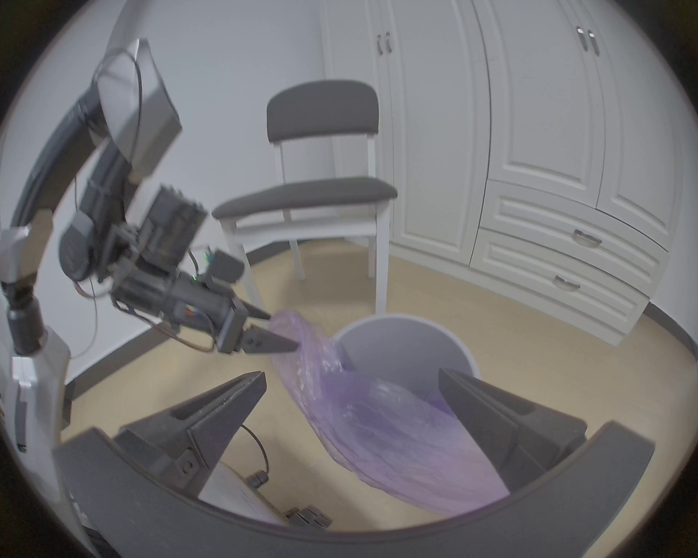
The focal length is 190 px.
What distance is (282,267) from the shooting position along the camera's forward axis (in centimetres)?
101.3

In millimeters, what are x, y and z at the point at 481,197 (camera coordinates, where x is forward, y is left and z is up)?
(569, -485, 302)

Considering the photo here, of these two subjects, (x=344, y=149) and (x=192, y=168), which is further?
(x=344, y=149)

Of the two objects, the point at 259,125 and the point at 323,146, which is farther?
the point at 323,146

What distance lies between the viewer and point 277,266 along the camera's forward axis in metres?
1.025

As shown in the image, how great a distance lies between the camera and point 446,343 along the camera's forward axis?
0.907 feet

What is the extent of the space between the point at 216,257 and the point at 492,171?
79.6 cm

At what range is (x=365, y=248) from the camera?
3.760ft

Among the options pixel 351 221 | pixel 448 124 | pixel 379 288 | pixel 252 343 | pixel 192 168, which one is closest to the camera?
pixel 252 343

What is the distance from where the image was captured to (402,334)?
0.329m

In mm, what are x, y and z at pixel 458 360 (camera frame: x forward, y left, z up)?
(250, -167, -123)

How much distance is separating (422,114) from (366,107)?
25.2 centimetres

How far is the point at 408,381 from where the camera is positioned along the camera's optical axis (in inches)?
13.91

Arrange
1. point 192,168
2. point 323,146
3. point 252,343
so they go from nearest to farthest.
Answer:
point 252,343 → point 192,168 → point 323,146

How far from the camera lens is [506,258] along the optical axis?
59.7 centimetres

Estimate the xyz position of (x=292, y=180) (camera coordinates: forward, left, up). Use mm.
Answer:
(966, 318, 561)

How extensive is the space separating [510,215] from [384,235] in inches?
21.28

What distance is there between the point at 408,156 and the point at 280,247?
35.17 inches

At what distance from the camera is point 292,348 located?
214mm

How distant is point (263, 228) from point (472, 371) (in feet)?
1.459

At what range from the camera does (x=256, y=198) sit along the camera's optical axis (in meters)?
0.348

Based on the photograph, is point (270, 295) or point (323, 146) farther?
point (323, 146)
